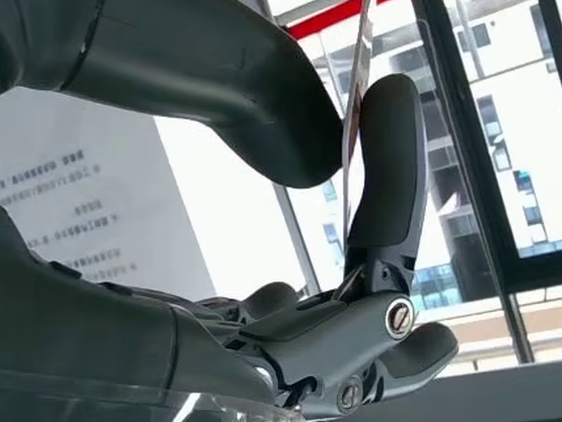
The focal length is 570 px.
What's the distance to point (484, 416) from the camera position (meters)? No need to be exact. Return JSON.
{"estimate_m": 3.28}
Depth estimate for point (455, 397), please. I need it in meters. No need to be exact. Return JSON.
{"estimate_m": 3.34}
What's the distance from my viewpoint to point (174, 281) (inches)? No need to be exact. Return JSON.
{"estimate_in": 108}
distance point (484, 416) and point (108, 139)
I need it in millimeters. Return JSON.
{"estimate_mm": 2608}
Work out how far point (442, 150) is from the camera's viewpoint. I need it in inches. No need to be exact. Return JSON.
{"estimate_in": 132}
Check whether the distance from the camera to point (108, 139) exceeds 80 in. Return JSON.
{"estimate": true}
